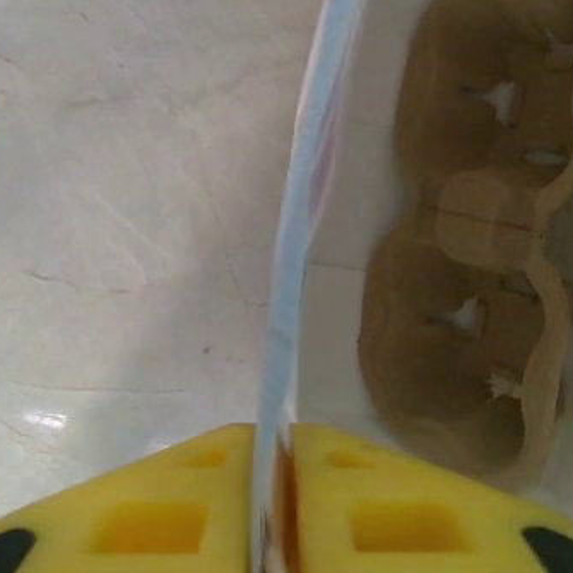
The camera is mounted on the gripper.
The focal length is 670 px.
> How far is the brown cardboard cup carrier at (486, 289) from the end effector fingertips?
A) 22.0 cm B) 11.2 cm
A) 22.0 cm
